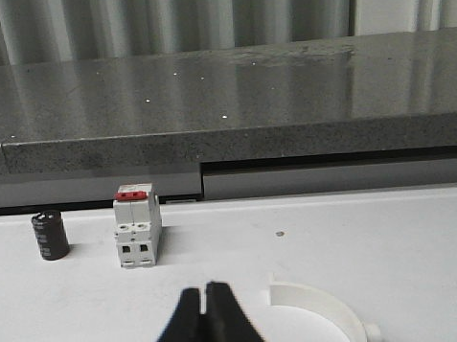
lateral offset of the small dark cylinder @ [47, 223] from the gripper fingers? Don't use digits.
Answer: Left by one hundred sixty-two millimetres
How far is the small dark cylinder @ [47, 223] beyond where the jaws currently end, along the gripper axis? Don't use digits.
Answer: Three hundred forty-two millimetres
